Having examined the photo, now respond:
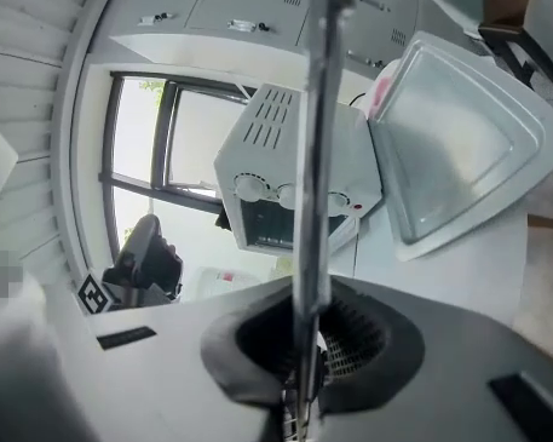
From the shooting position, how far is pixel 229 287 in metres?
1.180

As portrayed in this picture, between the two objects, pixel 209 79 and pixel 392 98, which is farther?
pixel 209 79

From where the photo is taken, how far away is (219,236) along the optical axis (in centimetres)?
162.0

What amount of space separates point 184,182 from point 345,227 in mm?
1529

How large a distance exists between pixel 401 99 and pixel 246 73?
0.891 meters

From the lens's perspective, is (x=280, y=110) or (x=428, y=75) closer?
(x=428, y=75)

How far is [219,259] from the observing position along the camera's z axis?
1.728 m

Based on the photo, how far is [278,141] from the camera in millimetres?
261

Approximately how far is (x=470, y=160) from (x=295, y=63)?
0.715 meters

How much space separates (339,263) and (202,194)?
1325 millimetres

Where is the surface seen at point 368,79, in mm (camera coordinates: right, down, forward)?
(318, -512, 479)

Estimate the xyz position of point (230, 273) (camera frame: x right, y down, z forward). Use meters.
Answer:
(-0.305, 0.344, 1.235)

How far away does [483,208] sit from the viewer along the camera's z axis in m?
0.099

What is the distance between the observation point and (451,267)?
13.7 cm

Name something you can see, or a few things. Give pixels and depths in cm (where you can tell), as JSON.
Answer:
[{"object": "wire rack", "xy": [318, 96]}, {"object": "worktop", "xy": [445, 267], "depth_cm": 14.5}]

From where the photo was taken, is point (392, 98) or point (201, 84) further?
point (201, 84)

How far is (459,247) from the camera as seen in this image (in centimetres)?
13.0

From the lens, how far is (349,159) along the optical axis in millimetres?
262
